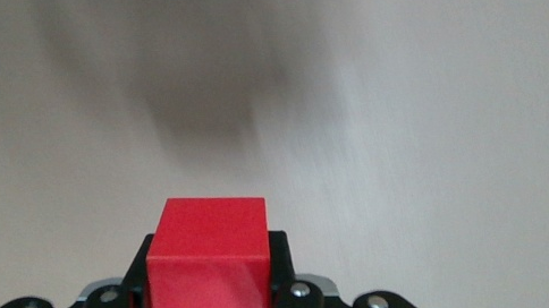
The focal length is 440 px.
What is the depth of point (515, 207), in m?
0.226
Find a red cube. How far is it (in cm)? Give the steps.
Pixel: (209, 290)
Endpoints: (148, 276), (269, 276)
Apparent size = 269 - 148 = 121 px
True size ≈ 3.5 cm
Depth = focal length * true size / apparent size = 440 * 3.5 / 121 = 12.7 cm
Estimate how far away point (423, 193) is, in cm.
22.8
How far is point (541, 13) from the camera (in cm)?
20.9
